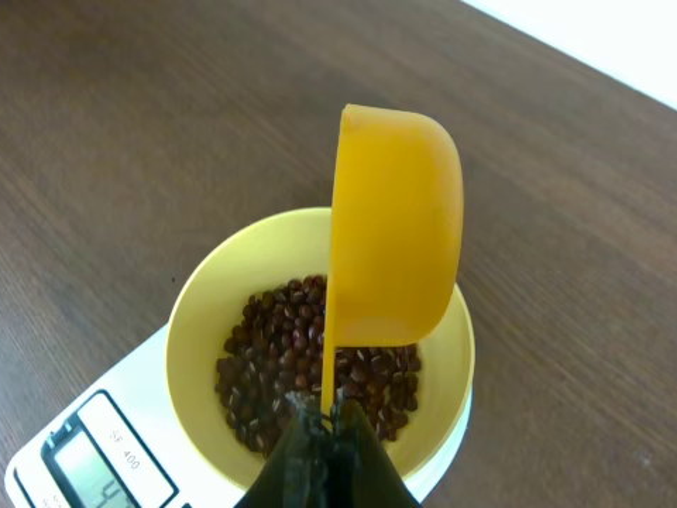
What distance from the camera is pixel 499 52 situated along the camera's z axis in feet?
1.294

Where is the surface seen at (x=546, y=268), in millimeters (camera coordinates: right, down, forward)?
(131, 9, 288)

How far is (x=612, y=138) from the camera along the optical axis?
343 mm

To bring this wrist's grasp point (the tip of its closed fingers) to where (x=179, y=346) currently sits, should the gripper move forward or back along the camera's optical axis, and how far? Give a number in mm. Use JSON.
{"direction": "forward", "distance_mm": 88}

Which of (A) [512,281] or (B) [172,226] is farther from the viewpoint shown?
(B) [172,226]

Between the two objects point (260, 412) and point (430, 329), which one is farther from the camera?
point (260, 412)

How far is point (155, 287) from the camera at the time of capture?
0.286m

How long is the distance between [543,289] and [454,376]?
13.0 cm

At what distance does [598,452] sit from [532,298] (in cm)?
8.8

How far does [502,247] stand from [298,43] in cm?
25.7

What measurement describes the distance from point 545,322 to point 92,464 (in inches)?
9.94

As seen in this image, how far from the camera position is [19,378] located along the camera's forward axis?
25.7cm

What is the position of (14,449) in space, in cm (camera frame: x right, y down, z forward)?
(-17.1, 10.3, 23.8)

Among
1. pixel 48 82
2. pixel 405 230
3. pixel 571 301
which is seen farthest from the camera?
pixel 48 82

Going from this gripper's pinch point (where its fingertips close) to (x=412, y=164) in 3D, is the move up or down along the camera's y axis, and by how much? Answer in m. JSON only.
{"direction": "up", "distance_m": 0.054}

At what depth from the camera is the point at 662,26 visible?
1.074ft

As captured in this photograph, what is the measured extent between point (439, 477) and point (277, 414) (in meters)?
0.086

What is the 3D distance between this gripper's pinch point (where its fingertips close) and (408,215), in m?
0.046

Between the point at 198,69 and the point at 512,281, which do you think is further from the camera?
the point at 198,69

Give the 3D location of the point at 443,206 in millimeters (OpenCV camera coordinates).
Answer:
(23, -10, 99)

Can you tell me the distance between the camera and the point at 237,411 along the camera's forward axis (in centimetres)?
19.6

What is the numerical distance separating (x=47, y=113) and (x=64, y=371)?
0.737 ft

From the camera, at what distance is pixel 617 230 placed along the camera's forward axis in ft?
0.989

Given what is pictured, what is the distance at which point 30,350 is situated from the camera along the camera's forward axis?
265 millimetres

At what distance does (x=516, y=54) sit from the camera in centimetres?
39.4

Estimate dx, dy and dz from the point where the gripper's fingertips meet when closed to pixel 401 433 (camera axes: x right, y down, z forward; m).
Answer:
(0.028, 0.043, 0.102)

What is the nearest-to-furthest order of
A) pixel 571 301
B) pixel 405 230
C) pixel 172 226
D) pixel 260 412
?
pixel 405 230, pixel 260 412, pixel 571 301, pixel 172 226
